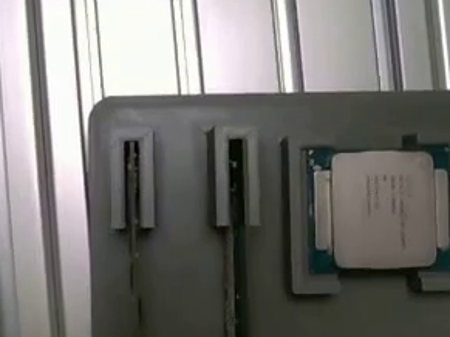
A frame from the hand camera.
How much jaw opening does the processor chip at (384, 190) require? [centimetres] About 3.9 centimetres.
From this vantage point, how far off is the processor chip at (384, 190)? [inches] The depth is 8.6 inches.
